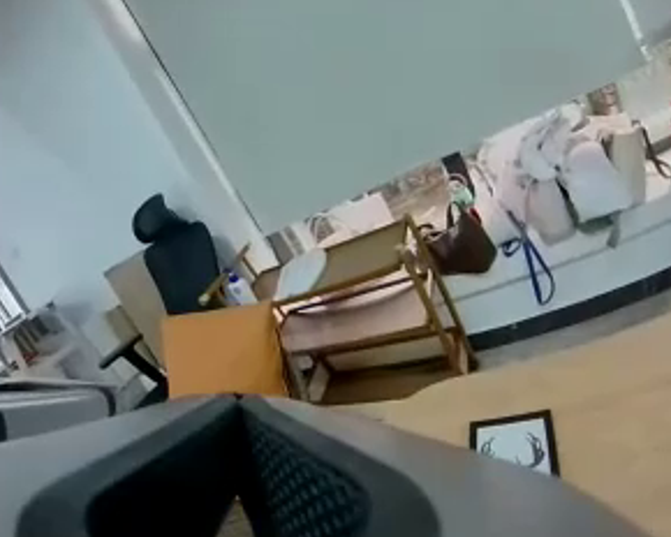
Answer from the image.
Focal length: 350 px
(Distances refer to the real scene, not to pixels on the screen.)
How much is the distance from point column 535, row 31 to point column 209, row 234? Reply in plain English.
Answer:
Straight-line distance, point column 535, row 31 to point column 209, row 234: 140.3 centimeters.
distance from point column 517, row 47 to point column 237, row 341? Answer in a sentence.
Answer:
distance from point column 517, row 47 to point column 237, row 341 is roughly 131.0 centimeters
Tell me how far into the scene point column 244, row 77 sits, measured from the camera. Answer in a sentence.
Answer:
Relative to the camera, point column 244, row 77 sits at a depth of 130.9 centimeters.
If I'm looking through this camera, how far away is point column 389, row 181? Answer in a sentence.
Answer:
The camera is separated from point column 389, row 181 by 141.2 centimeters.
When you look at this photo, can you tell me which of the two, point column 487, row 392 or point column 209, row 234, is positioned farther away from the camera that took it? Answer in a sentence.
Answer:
Between point column 487, row 392 and point column 209, row 234, the more distant from the lens is point column 209, row 234.
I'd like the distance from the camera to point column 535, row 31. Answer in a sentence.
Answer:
Seen from the camera, point column 535, row 31 lies at a depth of 102.6 centimeters.
